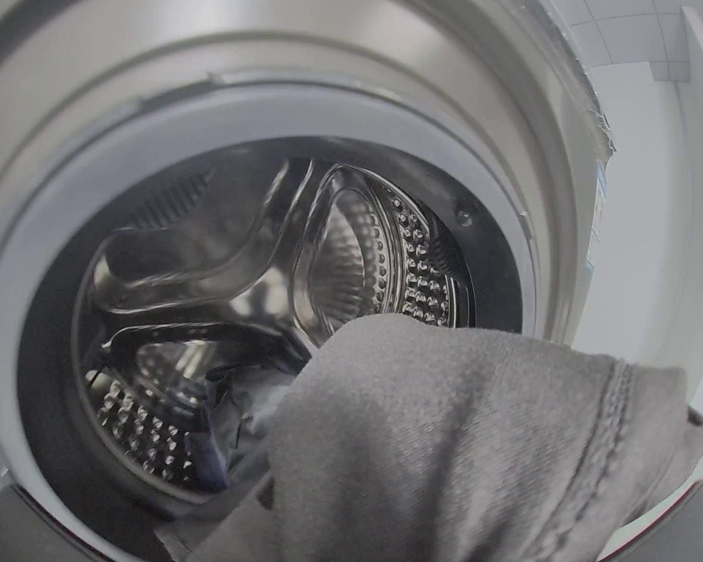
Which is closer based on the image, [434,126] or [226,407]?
[434,126]

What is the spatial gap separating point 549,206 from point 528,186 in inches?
1.26

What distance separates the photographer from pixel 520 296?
0.517ft

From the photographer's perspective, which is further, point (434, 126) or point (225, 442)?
point (225, 442)

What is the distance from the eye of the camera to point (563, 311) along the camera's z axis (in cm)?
19.1

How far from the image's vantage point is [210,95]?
0.051 m

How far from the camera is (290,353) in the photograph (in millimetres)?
382

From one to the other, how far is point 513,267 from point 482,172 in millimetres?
67

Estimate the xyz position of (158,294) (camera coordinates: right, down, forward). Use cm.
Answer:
(-26.2, 1.7, 29.0)

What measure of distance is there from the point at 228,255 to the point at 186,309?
0.097 m

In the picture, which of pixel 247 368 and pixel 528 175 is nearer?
pixel 528 175

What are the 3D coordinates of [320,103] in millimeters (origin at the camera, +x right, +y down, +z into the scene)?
(-9, -51, 63)

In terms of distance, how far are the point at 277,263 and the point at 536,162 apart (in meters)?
0.310

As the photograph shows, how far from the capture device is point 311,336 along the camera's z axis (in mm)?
383

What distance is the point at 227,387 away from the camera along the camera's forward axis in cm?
30.9

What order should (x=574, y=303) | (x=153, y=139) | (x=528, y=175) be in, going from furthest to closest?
(x=574, y=303)
(x=528, y=175)
(x=153, y=139)

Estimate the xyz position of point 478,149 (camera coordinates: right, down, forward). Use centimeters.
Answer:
(6.4, -6.8, 11.1)

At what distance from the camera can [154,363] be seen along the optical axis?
30.6cm

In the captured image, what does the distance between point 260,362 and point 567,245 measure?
15.93 inches

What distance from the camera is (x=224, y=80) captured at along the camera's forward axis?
5.2 cm

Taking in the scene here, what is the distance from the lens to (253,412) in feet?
0.825

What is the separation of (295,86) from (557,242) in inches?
7.88

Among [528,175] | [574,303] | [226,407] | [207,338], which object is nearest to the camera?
[528,175]
